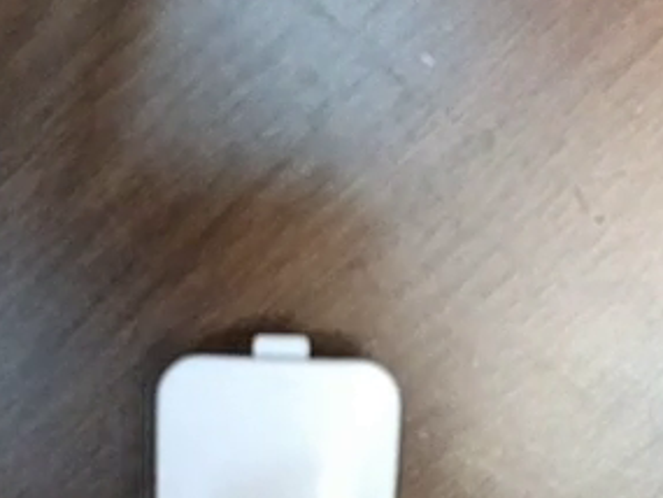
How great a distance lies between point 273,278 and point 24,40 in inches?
1.65

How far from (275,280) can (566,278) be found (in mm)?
36

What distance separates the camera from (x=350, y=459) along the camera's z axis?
0.084 m

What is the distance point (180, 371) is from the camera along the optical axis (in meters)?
0.084

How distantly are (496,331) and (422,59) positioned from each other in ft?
0.112

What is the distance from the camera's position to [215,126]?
0.090 meters

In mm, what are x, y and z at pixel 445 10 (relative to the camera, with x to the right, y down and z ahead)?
(14, -28, 90)

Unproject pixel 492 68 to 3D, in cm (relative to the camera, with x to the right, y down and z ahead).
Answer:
(1.9, -2.2, 9.1)

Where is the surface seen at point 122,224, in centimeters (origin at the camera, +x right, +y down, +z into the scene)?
(-2.5, -0.3, 9.0)

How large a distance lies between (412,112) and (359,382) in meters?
0.032

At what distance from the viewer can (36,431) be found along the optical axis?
0.092 meters

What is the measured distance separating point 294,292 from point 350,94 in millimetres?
24

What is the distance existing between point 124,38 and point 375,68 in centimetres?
3.0

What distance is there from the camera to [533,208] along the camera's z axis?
0.093 meters

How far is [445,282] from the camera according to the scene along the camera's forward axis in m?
0.093

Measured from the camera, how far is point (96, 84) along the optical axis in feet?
0.290

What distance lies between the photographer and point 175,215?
91mm

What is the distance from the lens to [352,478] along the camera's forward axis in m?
0.084
